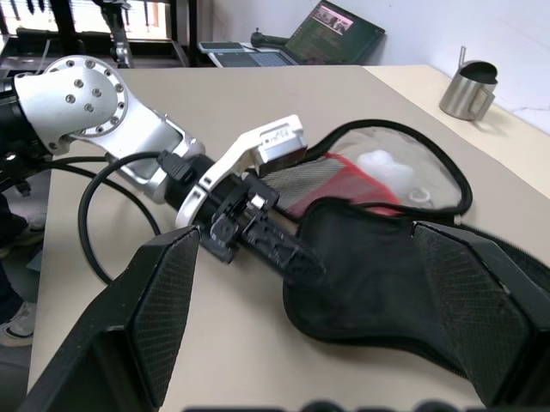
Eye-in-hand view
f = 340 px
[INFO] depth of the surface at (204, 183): 0.236 meters
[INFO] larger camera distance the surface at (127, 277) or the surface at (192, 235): the surface at (192, 235)
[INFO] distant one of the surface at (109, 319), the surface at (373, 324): the surface at (373, 324)
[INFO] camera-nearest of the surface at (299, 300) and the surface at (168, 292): the surface at (168, 292)
